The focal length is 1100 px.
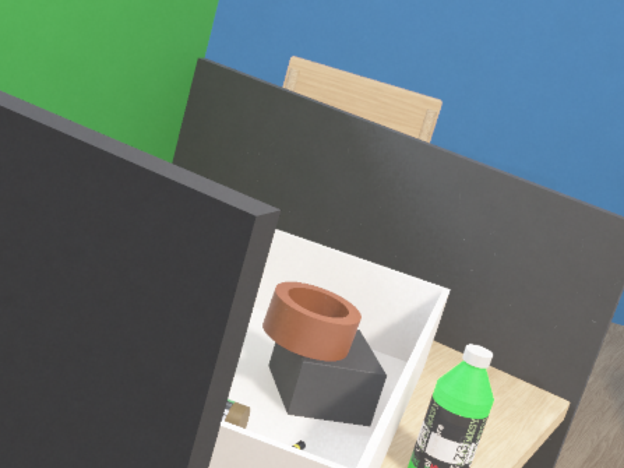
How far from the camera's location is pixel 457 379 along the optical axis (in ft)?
3.85

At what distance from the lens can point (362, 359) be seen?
4.264 feet

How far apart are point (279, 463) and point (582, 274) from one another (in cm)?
72.2

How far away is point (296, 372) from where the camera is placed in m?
1.26

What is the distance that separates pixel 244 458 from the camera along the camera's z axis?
94.9 centimetres

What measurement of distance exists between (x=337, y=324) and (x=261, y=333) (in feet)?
0.82

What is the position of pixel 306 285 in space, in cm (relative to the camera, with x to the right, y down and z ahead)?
(-0.7, 6.3, 133.2)

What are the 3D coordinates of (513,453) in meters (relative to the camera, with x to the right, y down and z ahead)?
(0.247, 0.270, 1.343)

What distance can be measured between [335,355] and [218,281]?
83.8cm

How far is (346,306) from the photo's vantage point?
1311 millimetres

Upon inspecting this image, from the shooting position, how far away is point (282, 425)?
4.066 feet

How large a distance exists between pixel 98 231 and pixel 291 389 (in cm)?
83.0

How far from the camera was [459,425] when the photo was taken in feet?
3.84

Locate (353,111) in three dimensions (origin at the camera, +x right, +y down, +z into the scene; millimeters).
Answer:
(112, -329, 2951)

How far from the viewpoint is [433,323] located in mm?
1346

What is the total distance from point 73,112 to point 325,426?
1.929 feet

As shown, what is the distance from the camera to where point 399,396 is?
1110 mm
